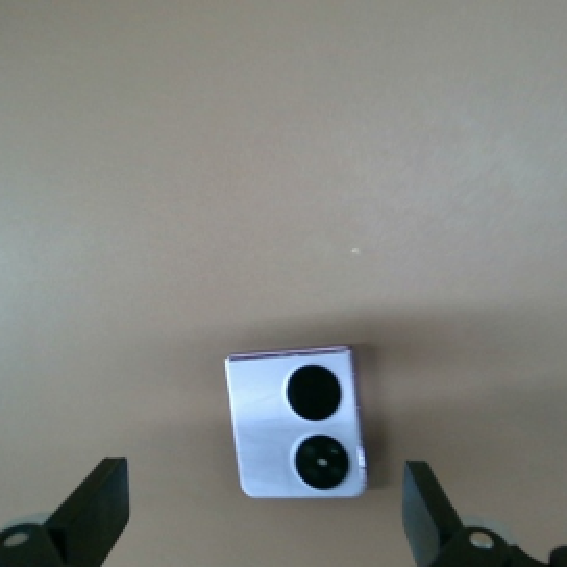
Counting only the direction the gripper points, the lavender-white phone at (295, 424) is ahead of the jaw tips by 3.8 inches.
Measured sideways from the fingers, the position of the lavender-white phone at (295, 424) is 0.4 inches to the right.
